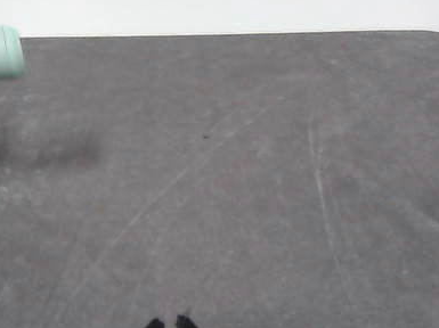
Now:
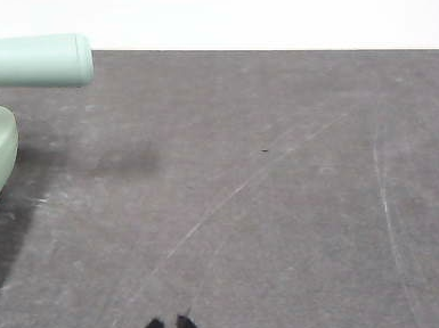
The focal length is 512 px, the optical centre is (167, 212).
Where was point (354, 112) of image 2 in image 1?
[290, 95]
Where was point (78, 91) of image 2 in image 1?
[15, 81]
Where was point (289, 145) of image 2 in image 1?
[228, 130]
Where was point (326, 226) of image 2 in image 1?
[264, 208]
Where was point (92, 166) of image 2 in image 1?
[32, 158]
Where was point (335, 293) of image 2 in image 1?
[273, 273]
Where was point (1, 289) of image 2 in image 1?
out of view
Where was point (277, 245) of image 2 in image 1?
[218, 229]
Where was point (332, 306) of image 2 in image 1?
[270, 286]
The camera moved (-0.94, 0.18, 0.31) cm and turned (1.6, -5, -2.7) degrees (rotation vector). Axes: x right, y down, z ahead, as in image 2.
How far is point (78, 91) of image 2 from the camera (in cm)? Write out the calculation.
Match in image 1: (15, 81)
Lens distortion: small
Corrected for the turn = (15, 81) rotated by (-1.6, 5, 2.7) degrees = (69, 93)
Shift in x = 69 - 78 = -9 px, too small to triangulate
Depth by eye ≈ 57.1 cm
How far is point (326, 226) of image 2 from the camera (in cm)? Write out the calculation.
Match in image 1: (264, 208)
Lens distortion: small
Corrected for the turn = (264, 208) rotated by (-1.6, 5, 2.7) degrees = (311, 228)
Shift in x = 311 - 326 = -15 px
Pixels from centre = 311 - 167 = 144 px
Depth = (focal length · move right - pixels from centre · move ahead) / shift = (512 · (-0.94) - 144 · 0.31) / (-15) = (-481.28 - 44.64) / (-15) = -525.92 / (-15) = 35.1 cm
